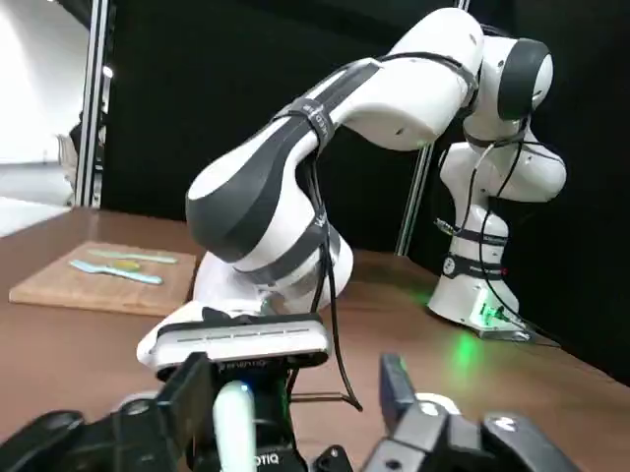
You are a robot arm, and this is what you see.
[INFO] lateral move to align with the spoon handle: left 1.5 inches
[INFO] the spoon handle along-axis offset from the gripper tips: 1.9 inches
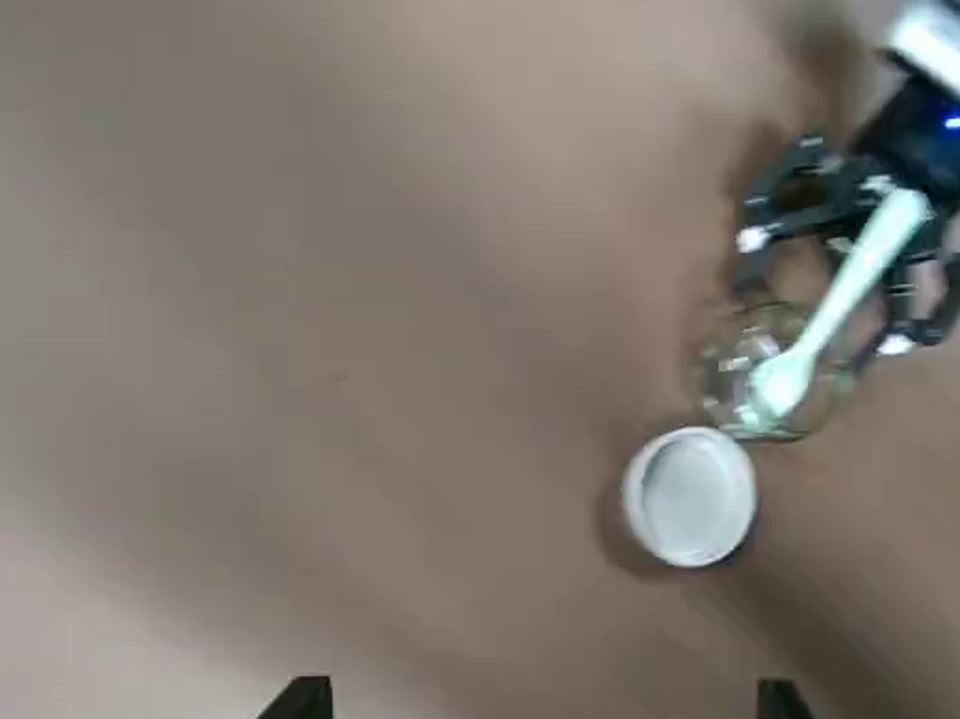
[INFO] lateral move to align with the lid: right 2.6 inches
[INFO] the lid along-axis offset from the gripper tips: 11.5 inches
